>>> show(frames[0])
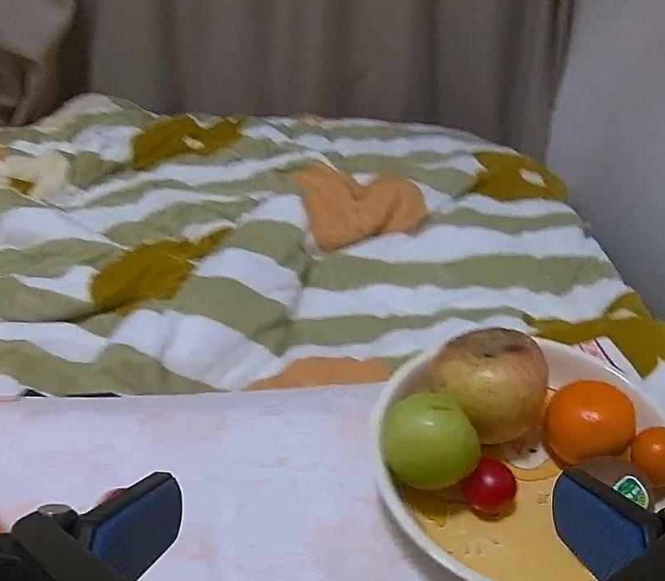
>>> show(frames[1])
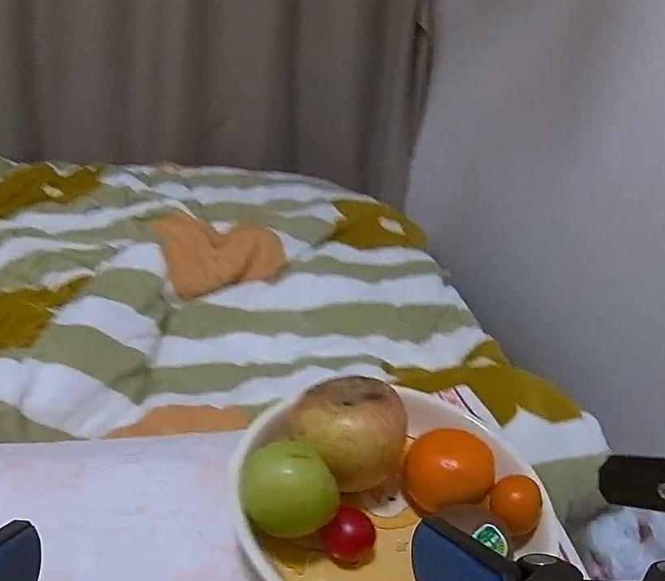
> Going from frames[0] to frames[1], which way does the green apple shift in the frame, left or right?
Left.
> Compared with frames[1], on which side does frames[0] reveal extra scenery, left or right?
Left.
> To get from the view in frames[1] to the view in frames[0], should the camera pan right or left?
Left.
